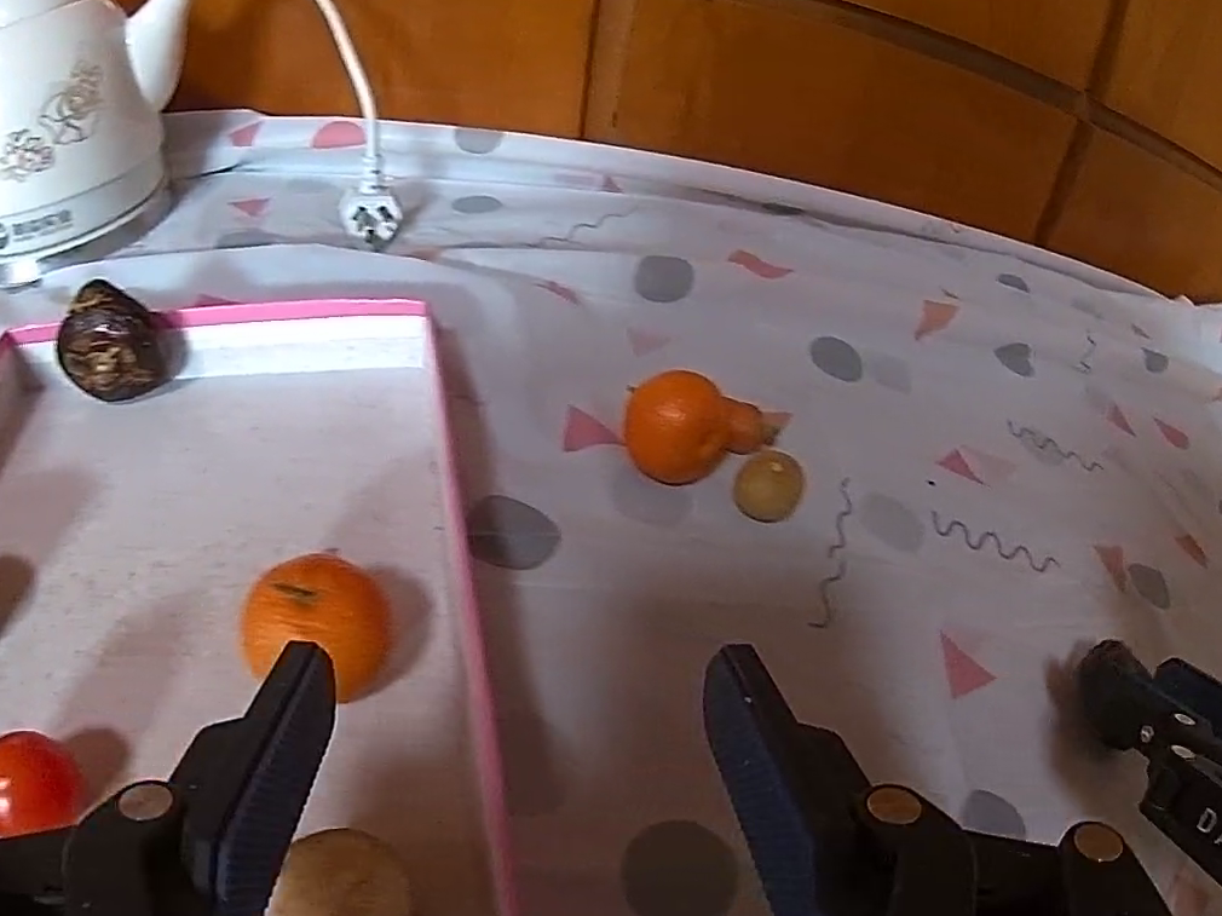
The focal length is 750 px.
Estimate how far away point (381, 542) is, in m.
0.229
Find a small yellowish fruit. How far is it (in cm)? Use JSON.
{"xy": [768, 487], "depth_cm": 25.1}
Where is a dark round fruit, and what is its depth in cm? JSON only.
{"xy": [119, 347], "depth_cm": 25.0}
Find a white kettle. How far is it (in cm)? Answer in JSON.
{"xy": [40, 124], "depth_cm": 29.9}
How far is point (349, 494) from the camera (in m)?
0.244
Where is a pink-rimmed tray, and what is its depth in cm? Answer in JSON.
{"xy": [362, 461], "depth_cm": 25.5}
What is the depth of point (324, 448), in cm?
25.9
